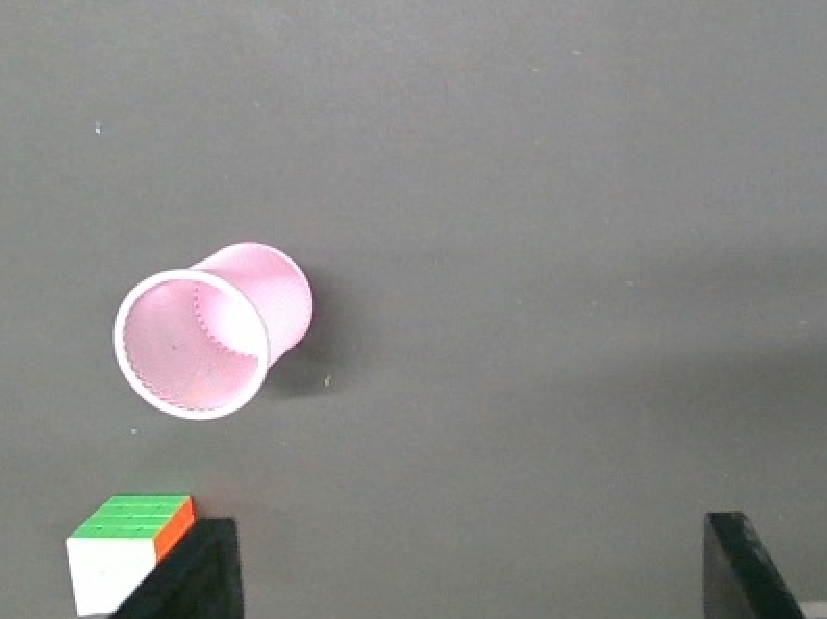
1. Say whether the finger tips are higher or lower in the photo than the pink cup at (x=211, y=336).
Lower.
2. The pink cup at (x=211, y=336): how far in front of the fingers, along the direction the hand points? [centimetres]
36.6 cm.
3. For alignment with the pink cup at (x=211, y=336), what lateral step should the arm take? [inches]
7.7 in to the left.
